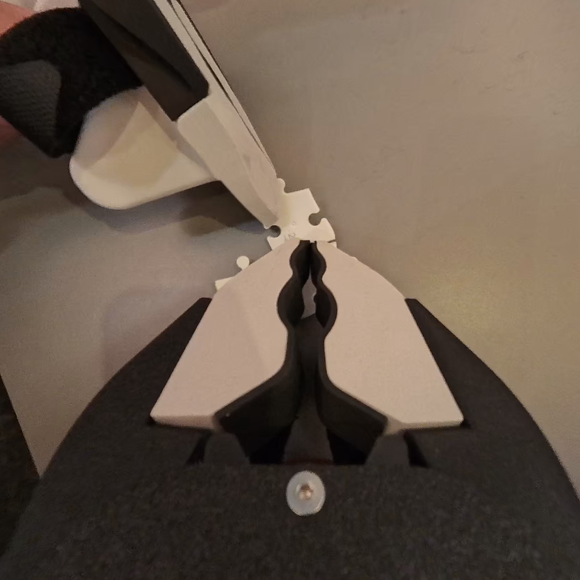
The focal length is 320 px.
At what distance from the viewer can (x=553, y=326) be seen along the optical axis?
133mm

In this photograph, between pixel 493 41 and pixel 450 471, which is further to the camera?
pixel 493 41

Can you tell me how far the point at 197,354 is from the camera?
0.079 metres

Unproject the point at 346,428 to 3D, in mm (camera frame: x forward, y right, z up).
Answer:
(72, 13, -30)

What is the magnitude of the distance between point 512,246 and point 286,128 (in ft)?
0.392

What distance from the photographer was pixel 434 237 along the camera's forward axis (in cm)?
14.1

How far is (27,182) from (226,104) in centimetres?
12.4

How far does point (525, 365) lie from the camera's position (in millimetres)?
133

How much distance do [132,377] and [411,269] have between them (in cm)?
11.5

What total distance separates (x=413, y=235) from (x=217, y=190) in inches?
3.74

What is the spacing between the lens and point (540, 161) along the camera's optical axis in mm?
139

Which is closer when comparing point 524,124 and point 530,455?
point 530,455

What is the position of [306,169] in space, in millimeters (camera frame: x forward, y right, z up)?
(150, 8, 58)

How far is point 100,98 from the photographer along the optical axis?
0.087 metres

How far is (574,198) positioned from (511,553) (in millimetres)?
157

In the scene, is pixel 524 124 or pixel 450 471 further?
pixel 524 124

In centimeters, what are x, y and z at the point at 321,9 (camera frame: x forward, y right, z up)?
(15.7, 1.6, 14.6)

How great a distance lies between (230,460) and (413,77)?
0.177 meters

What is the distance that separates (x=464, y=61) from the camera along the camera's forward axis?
0.483ft

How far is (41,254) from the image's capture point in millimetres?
159

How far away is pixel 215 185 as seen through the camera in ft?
0.505
